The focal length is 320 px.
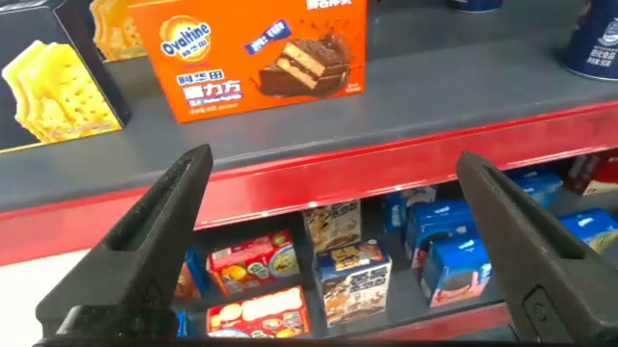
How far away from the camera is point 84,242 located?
23.8 cm

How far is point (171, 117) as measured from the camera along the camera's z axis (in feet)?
0.973

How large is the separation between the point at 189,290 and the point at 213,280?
1.82 inches

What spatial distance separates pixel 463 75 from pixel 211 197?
26.2cm

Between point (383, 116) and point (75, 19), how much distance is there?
253 mm

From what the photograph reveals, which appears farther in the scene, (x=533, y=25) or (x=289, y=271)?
(x=289, y=271)

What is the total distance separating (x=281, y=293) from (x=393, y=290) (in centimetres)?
20.0

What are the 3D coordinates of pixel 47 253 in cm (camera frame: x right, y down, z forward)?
(-19.6, 5.6, 23.8)

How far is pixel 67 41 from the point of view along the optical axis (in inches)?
9.19

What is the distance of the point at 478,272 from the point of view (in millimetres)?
482

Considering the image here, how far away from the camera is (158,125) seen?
0.948ft

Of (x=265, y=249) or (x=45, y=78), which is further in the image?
(x=265, y=249)

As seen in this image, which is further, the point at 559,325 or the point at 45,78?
the point at 45,78

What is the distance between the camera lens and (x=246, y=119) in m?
0.284

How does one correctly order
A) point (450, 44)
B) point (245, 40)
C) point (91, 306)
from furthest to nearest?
point (450, 44) → point (245, 40) → point (91, 306)

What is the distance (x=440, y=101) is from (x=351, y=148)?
0.331ft

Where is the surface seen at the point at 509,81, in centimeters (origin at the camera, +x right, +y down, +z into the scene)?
(18.7, -9.0, 29.8)

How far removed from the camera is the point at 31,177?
25.0cm

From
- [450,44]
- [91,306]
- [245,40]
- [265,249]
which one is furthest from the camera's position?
[265,249]

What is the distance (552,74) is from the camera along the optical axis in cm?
30.3

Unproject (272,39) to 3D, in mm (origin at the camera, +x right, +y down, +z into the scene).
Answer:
(-29, -108, 249)

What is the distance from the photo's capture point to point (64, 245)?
0.775 feet

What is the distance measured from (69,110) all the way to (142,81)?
10.5 cm
